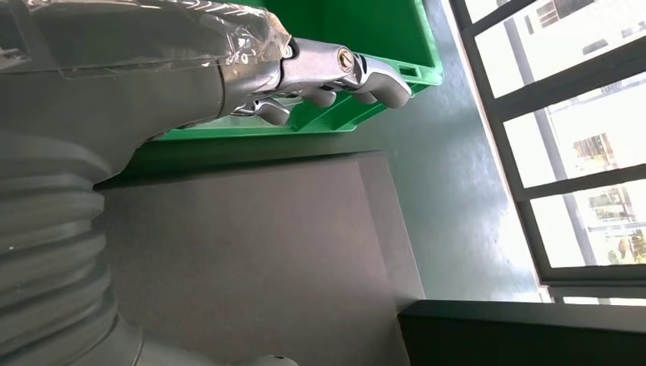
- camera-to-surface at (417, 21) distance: 11 inches
